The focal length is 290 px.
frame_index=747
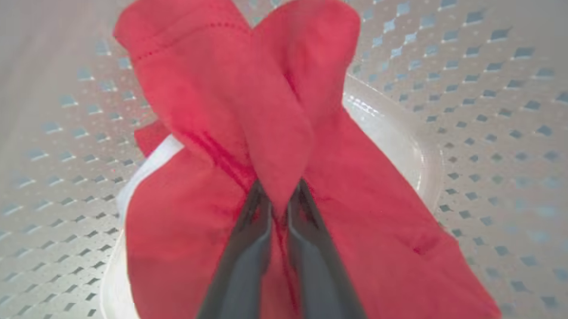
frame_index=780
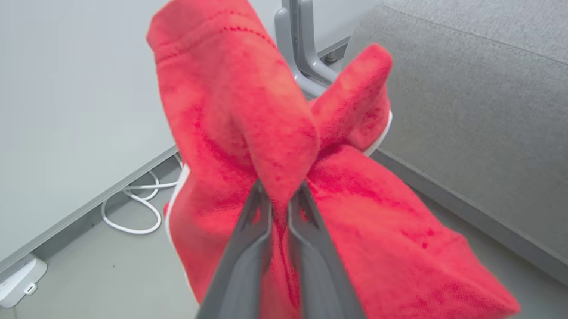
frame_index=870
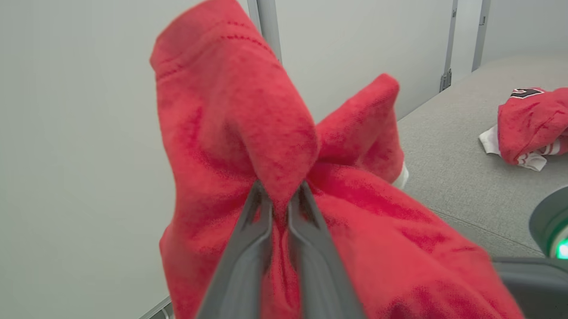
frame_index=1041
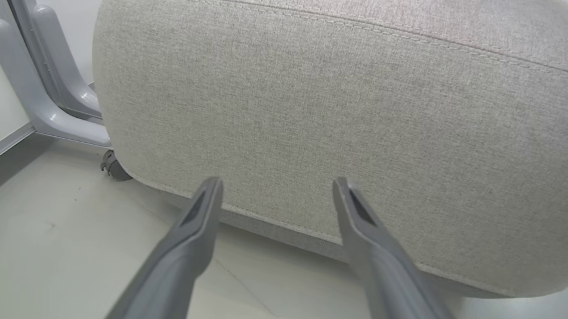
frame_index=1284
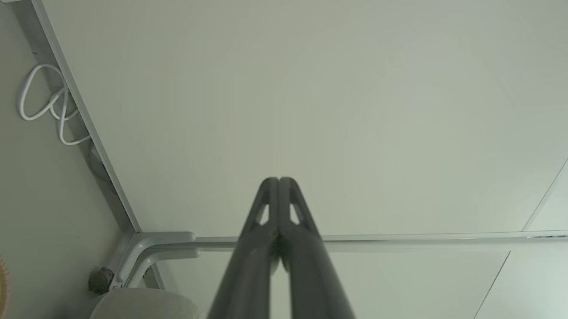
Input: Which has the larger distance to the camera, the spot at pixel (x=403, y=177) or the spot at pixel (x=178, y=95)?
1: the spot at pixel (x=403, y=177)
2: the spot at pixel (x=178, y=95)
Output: 1
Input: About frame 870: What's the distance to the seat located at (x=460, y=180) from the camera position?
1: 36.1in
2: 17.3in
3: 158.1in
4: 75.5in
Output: 2
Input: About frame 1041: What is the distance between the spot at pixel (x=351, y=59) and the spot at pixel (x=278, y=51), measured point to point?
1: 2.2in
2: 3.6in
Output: 1
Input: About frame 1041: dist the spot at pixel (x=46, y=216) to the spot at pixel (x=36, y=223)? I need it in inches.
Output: 0.7in.
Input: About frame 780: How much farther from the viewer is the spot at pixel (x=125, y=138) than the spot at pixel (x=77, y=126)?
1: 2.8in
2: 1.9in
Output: 1
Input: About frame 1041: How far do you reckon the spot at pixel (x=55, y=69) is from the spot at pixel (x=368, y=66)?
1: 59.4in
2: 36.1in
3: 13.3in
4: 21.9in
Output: 4
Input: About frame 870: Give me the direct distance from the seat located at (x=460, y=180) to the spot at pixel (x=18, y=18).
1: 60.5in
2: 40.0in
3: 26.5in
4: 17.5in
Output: 3
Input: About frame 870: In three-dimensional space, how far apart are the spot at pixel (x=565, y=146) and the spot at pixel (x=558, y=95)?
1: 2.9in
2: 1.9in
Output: 1
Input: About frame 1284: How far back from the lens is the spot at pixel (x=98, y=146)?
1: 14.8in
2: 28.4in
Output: 2
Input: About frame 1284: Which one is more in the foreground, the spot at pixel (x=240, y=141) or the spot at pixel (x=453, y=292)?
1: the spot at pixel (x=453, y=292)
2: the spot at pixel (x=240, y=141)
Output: 2
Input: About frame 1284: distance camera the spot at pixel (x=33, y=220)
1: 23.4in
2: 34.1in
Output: 1
